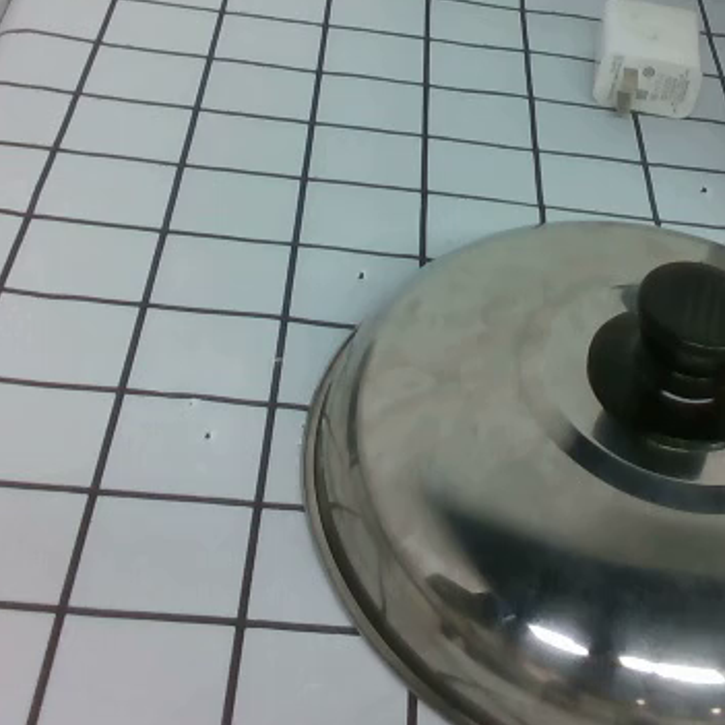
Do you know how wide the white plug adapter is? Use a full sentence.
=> A gripper closing on the white plug adapter needs an opening of about 0.049 m.
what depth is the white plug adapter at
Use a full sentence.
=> Along the camera's viewing axis, the white plug adapter is 0.581 m out.
